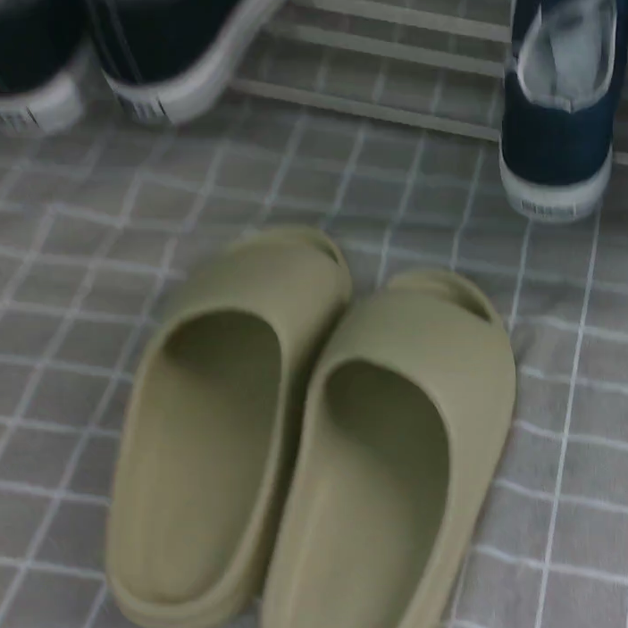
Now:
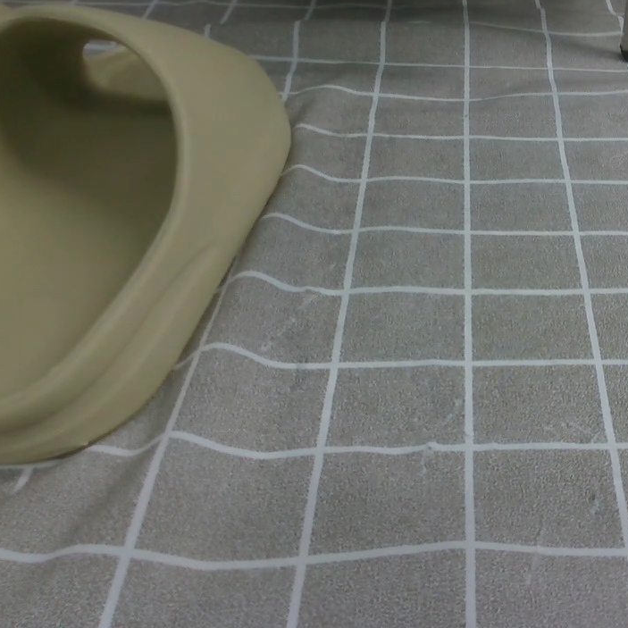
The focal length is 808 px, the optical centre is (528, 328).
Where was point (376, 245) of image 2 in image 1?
[570, 517]
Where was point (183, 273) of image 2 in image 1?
[444, 567]
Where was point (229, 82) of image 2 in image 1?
[482, 386]
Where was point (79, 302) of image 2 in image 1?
[375, 573]
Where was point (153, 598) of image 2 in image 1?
out of view
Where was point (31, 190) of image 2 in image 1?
[342, 459]
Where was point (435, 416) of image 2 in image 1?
out of view
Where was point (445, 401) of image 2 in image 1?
out of view
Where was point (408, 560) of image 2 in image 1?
out of view
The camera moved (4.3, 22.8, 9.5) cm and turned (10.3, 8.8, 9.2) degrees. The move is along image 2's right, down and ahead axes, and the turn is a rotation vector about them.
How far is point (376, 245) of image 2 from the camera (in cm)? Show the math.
Same point in image 1: (570, 517)
Lens distortion: small
Without the rotation = (570, 517) rotated by (-10.3, -8.8, -9.2) degrees = (488, 679)
Shift in y = 679 - 245 = 434 px
Pixels from centre = 679 - 328 = 351 px
Depth = (focal length * move down - pixels from centre * move ahead) / shift = (808 * 22.8 - 351 * 9.5) / 434 = (18422.4 - 3334.5) / 434 = 15087.9 / 434 = 34.8 cm
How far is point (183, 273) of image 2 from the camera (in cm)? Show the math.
Same point in image 1: (444, 567)
Lens distortion: small
Without the rotation = (444, 567) rotated by (-10.3, -8.8, -9.2) degrees = (361, 767)
Shift in y = 767 - 273 = 494 px
Pixels from centre = 767 - 328 = 439 px
Depth = (focal length * move down - pixels from centre * move ahead) / shift = (808 * 22.8 - 439 * 9.5) / 494 = (18422.4 - 4170.5) / 494 = 14251.9 / 494 = 28.8 cm
